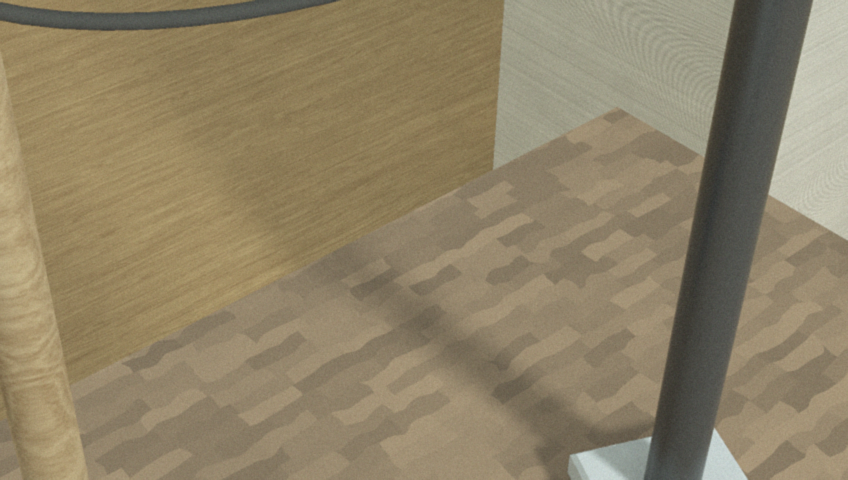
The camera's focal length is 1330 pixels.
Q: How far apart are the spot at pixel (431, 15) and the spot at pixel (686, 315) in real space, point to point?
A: Approximately 232 cm.
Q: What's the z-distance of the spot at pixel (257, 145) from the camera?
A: Approximately 237 cm.
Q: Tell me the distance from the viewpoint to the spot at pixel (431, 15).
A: Approximately 275 cm.
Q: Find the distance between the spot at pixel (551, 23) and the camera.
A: Approximately 122 cm.
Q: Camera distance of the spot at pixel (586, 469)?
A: Approximately 56 cm.
